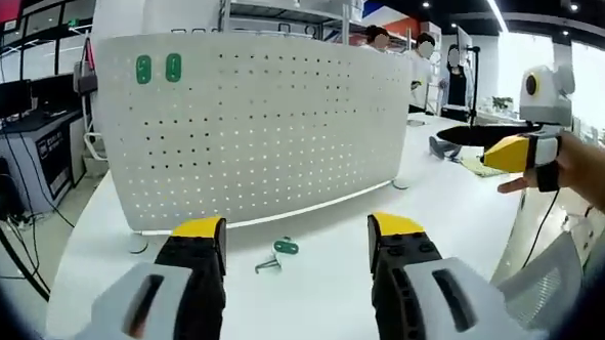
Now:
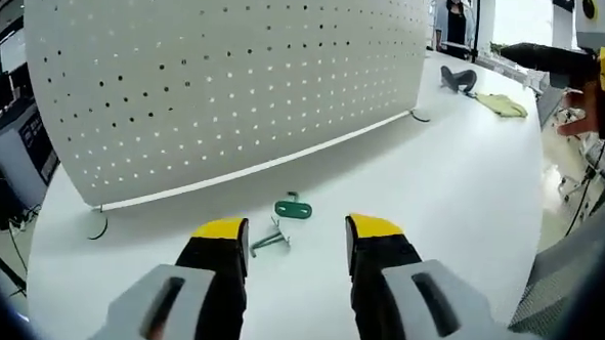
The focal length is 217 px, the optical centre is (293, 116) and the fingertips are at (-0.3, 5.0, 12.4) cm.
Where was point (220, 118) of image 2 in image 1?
[230, 176]
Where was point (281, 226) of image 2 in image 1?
[278, 257]
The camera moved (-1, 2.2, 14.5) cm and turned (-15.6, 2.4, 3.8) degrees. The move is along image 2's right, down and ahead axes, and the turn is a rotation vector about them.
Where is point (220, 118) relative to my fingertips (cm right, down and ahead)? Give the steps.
Match in image 1: (230, 176)
Lens distortion: small
With the camera's turn undone = (230, 176) rotated by (15.6, -2.4, -3.8) degrees = (225, 120)
Shift in x = 225 - 220 = 5 px, too small to triangulate
Depth by eye ~ 25.9 cm
Right of the camera ~ -9.1 cm
Down from the camera ~ 0.2 cm
Offset = (right, down, depth) - fingertips = (-9.1, 0.2, 25.9) - (-0.3, 5.0, 12.4) = (-8.8, -4.8, 13.5) cm
Between the fingers? no
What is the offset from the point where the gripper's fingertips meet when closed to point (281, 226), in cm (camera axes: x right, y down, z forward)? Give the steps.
Match in image 1: (278, 257)
Lens distortion: too large to triangulate
Depth by eye ~ 23.1 cm
Right of the camera ~ -1.4 cm
Down from the camera ~ 13.0 cm
Offset = (right, down, depth) - fingertips = (-1.4, 13.0, 23.1) - (-0.3, 5.0, 12.4) = (-1.1, 8.0, 10.7) cm
Between the fingers? no
